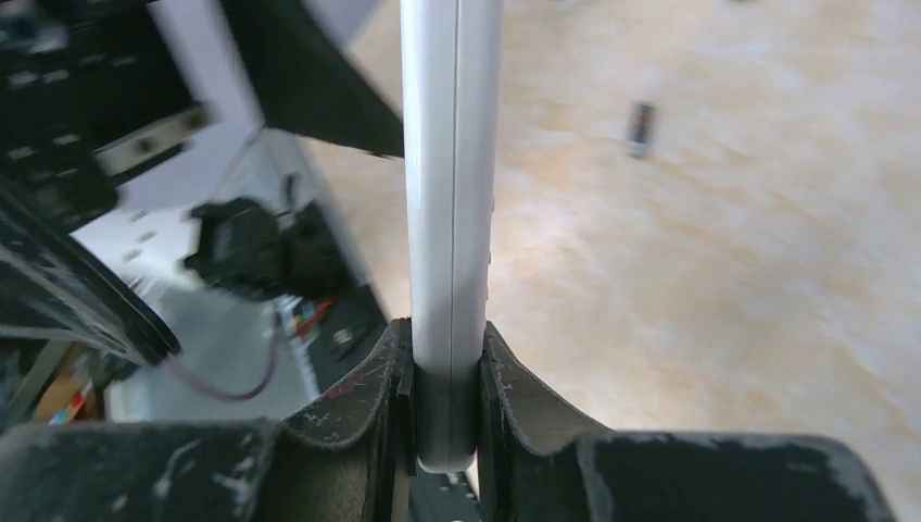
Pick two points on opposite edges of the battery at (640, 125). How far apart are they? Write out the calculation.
Physical size ≈ 4.4 cm
Edges: (636, 158), (644, 101)
Size in pixels = sqrt((644 - 636)^2 + (158 - 101)^2) = 58 px
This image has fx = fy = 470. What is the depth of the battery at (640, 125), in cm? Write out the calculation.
Distance from the camera = focal length * physical size / size in pixels = 470 * 4.4 / 58 = 35.7 cm
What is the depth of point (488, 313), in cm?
40.1
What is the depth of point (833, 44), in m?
0.292
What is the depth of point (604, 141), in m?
0.370
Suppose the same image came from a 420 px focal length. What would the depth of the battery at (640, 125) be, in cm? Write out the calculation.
Distance from the camera = focal length * physical size / size in pixels = 420 * 4.4 / 58 = 31.9 cm
